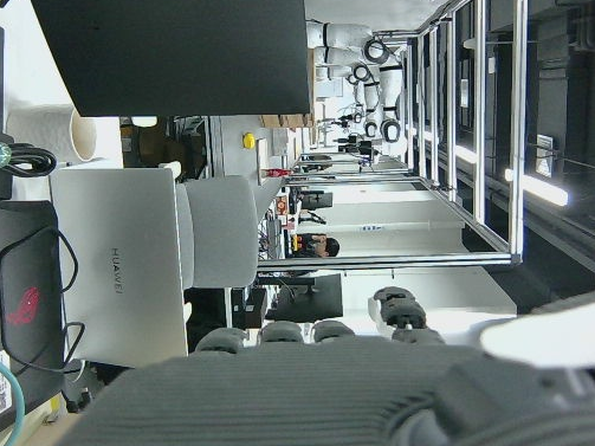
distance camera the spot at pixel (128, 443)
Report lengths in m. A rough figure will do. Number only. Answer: 0.09
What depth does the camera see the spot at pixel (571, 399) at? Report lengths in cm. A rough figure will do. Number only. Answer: 8
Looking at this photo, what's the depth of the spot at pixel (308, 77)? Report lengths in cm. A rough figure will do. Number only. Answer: 70
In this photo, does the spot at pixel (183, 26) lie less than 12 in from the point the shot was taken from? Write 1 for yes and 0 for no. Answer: 0
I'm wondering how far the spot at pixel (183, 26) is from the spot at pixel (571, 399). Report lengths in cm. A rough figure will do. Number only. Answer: 66
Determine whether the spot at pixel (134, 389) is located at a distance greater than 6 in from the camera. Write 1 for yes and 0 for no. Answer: 0
